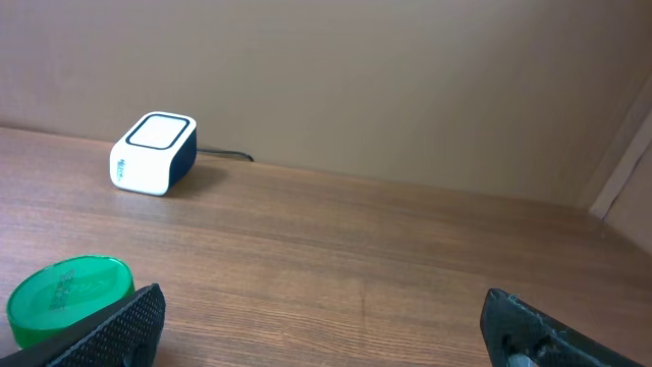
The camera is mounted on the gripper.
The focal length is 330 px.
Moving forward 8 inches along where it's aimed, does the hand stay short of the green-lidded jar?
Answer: no
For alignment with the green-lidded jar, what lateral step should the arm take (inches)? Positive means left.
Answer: +6.2
